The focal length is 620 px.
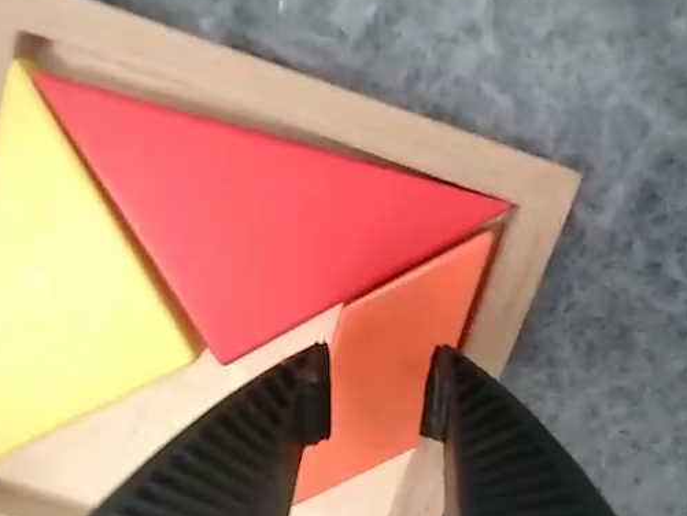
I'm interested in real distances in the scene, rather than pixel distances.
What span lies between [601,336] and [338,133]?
2.96 inches

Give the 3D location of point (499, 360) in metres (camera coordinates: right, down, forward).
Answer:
(0.033, 0.022, 0.133)

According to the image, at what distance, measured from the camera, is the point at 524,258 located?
0.128m

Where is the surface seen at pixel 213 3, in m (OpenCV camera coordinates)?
(-0.027, -0.052, 0.128)

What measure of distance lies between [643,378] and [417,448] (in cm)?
5.4

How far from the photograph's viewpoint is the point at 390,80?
0.130 metres

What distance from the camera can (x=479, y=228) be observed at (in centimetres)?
13.0

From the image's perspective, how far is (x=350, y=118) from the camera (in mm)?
124

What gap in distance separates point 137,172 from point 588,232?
0.096 meters

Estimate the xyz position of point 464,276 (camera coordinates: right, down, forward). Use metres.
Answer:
(0.025, 0.004, 0.128)

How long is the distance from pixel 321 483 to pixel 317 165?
73 mm

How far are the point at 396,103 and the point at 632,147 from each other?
5.1 centimetres

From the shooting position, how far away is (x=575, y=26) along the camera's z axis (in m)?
0.127

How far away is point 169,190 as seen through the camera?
126 mm

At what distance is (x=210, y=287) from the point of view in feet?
0.427

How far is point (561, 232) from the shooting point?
13.6cm

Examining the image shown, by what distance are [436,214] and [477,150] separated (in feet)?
0.050

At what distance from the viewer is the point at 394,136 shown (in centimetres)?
12.4
